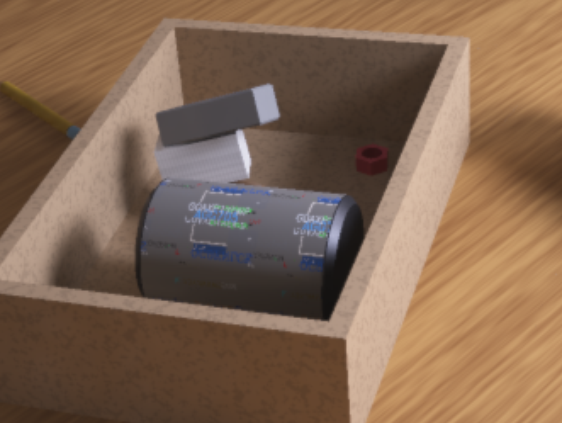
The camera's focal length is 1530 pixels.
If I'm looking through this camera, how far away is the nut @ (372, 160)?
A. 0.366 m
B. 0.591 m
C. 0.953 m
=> C
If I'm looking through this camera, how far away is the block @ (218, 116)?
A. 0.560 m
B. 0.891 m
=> B
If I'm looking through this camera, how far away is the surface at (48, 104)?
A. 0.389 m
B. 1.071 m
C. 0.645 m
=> B
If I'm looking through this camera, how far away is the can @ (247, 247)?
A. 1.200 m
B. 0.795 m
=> B
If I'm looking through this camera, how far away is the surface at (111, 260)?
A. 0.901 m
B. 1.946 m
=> A
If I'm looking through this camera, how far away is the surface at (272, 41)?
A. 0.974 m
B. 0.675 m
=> A
